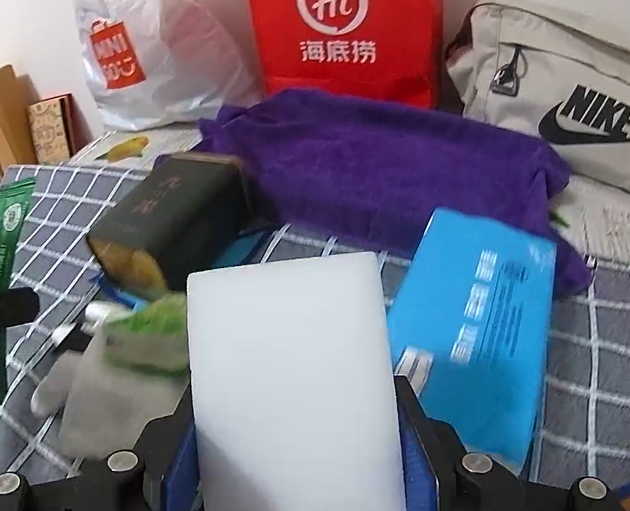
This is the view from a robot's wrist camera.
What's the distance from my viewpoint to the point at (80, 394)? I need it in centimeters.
18.6 centimeters

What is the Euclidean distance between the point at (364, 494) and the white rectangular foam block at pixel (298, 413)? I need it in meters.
0.025 meters

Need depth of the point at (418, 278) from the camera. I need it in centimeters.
21.7 centimeters

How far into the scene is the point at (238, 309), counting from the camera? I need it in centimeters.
10.0 centimeters

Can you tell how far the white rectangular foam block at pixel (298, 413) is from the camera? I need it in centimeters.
8.9 centimeters

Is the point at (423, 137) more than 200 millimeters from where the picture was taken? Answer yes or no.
yes

